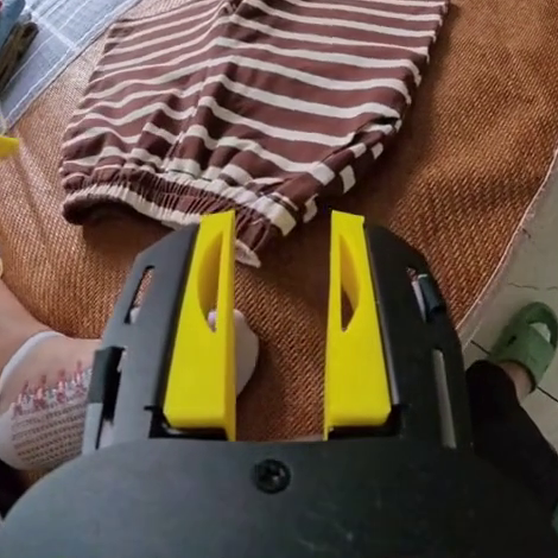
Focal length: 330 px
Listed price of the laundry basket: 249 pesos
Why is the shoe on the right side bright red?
The shoe on the right is actually green, not red.

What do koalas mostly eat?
Koalas mostly eat eucalyptus leaves.

Between the woven orange-brown mat at x=496, y=48 and pixel x=19, y=164, what's closest to the camera?
the woven orange-brown mat at x=496, y=48

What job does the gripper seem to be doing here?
Handling or folding clothing

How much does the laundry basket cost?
249 pesos

Between pixel x=273, y=76 and pixel x=495, y=235, which is nearer the lens?
pixel x=495, y=235

In three-dimensional space, how far apart are the woven orange-brown mat at x=496, y=48 and pixel x=527, y=194?
approximately 182 mm

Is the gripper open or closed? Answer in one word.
Open

What is the depth value of pixel x=56, y=82?
approximately 465 mm

